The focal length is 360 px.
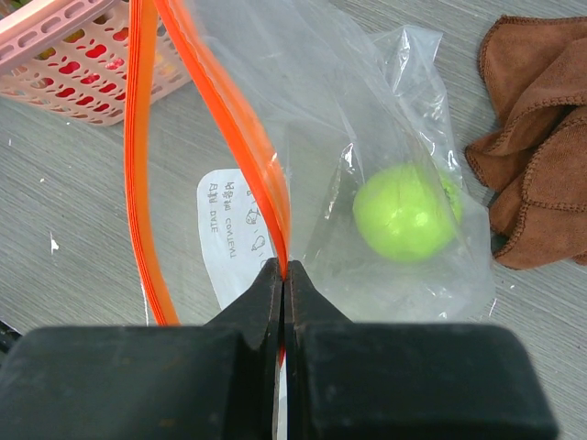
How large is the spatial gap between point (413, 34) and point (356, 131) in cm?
10.5

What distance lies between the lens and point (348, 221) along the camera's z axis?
0.327 metres

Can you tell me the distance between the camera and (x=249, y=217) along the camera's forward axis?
0.343 m

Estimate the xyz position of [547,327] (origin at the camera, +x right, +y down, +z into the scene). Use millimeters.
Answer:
(227, 91, 313)

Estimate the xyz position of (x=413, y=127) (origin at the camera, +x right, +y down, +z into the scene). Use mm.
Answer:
(112, -87, 323)

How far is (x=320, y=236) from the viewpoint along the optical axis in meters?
0.332

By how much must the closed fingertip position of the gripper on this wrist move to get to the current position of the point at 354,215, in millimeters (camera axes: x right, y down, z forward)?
(60, -25, 168)

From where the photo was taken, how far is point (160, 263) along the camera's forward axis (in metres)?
0.355

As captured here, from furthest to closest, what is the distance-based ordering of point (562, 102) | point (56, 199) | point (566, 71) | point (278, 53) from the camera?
point (56, 199) → point (278, 53) → point (566, 71) → point (562, 102)

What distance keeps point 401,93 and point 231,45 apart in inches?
6.63

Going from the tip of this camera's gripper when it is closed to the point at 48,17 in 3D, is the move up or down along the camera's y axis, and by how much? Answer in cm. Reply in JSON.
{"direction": "up", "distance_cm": 12.8}

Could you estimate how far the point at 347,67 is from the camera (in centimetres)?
33.2

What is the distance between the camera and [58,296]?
0.368 metres

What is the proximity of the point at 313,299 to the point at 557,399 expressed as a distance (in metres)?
0.336

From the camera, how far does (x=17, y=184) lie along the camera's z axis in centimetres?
37.6

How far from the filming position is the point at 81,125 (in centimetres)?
36.9

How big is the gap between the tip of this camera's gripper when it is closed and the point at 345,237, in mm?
185

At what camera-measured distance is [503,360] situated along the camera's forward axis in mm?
32

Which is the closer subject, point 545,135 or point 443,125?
point 545,135

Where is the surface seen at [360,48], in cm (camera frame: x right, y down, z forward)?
(6.7, -16.4, 33.3)

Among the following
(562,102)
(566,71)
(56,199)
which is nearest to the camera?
(562,102)

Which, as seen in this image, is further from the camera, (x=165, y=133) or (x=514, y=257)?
(x=165, y=133)

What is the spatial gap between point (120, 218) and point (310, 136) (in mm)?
206

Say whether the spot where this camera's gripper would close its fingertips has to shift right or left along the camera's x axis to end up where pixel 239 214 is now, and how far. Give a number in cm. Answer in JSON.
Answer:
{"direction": "left", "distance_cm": 4.4}

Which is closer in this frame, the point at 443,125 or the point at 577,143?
the point at 577,143

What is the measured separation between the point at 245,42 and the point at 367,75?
0.399ft

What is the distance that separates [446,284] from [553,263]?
0.096 m
